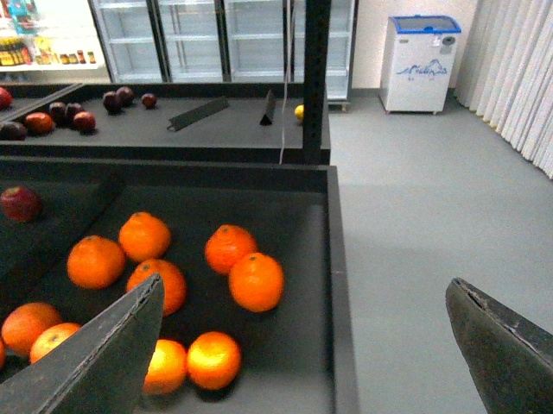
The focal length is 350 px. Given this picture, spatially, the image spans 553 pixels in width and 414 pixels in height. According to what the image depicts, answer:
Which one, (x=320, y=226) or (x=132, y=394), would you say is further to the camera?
(x=320, y=226)

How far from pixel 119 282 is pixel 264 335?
303 millimetres

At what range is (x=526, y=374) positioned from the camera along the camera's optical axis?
0.236 ft

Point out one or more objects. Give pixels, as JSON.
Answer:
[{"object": "lemon", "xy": [300, 111]}]

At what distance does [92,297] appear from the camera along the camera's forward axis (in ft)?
1.988

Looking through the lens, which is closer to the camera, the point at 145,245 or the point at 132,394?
the point at 132,394

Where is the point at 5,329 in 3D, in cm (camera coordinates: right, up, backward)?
(-37.5, -16.5, -47.1)

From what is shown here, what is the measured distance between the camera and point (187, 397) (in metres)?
0.442

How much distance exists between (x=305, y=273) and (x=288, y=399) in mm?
238

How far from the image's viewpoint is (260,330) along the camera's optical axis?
0.534 metres

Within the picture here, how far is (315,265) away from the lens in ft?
2.151

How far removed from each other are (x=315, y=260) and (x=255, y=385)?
0.271 meters

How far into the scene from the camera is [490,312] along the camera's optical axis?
8.2cm

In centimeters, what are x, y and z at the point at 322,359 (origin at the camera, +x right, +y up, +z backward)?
(6.6, -21.2, -49.0)

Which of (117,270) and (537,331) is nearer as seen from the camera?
(537,331)

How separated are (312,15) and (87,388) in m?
0.758

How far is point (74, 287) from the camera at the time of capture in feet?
2.061

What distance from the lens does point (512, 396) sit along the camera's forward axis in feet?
0.249
